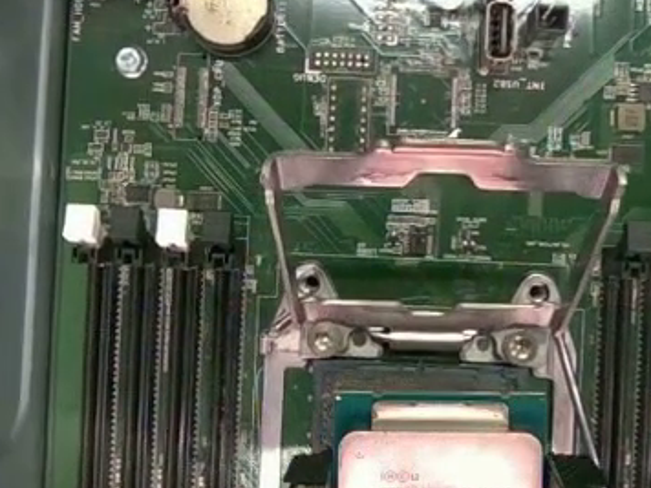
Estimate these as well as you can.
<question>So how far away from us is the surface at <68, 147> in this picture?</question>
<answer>Depth: 187 millimeters.</answer>
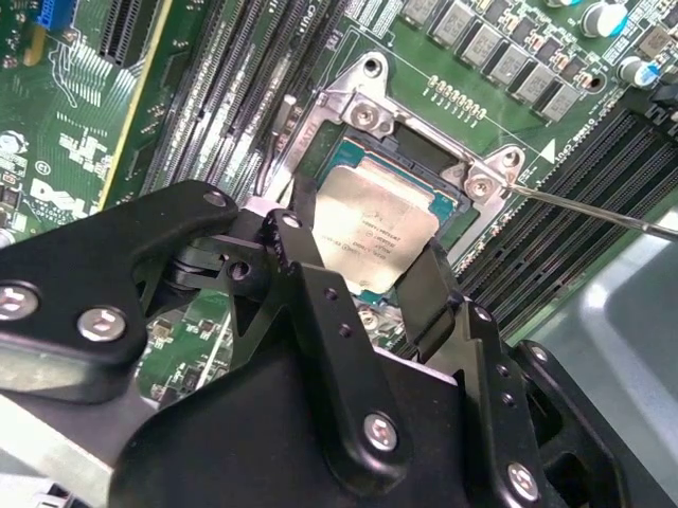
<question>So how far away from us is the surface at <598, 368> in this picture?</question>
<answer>Depth: 153 millimeters.</answer>
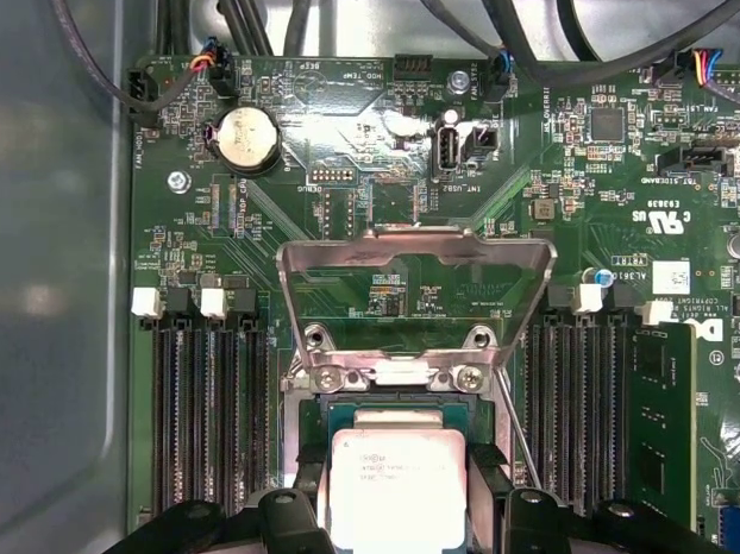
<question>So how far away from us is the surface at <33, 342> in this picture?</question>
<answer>Depth: 119 millimeters.</answer>
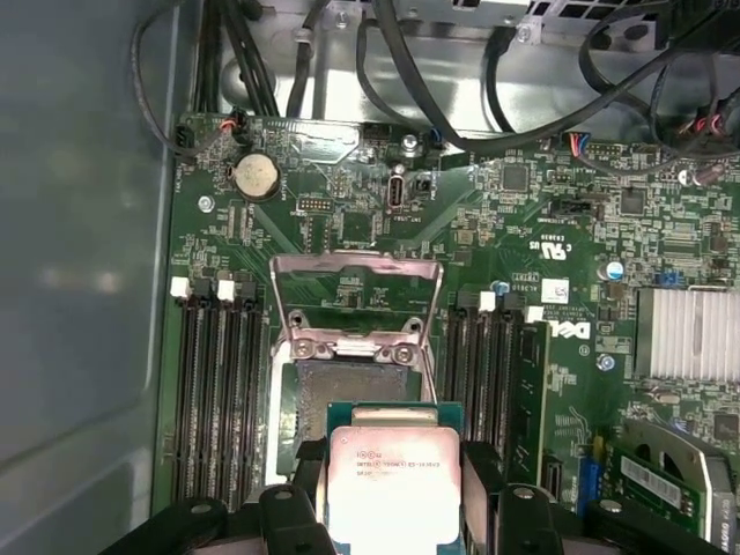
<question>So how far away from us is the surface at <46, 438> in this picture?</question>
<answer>Depth: 145 millimeters.</answer>
